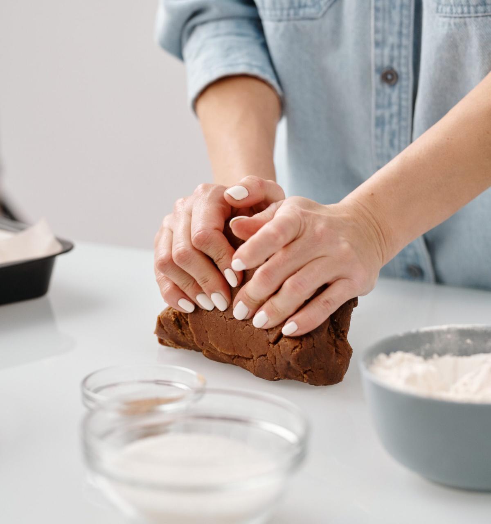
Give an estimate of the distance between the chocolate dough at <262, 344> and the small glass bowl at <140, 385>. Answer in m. 0.136 meters.
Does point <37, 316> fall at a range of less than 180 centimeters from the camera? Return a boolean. True
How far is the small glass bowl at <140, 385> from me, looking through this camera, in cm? 74.7 centimeters.
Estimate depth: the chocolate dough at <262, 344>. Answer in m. 0.844 meters.
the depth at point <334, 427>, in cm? 76.3 centimeters.
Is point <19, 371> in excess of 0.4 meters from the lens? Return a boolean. True
